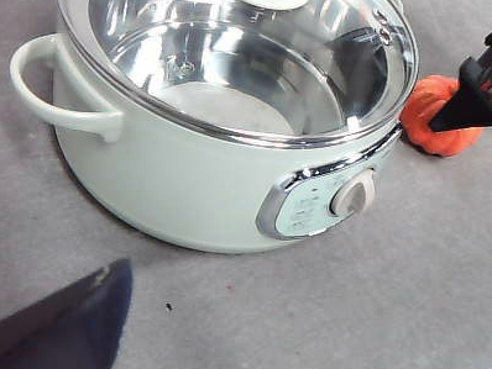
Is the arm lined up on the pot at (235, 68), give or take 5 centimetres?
no
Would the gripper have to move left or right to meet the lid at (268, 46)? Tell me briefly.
It's left for the lid at (268, 46).
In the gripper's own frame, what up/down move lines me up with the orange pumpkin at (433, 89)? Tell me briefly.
Shift 5.1 centimetres down.
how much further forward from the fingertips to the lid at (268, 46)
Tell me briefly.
38.6 centimetres or so.
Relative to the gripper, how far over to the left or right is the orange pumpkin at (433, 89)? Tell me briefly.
10.5 centimetres right, approximately.
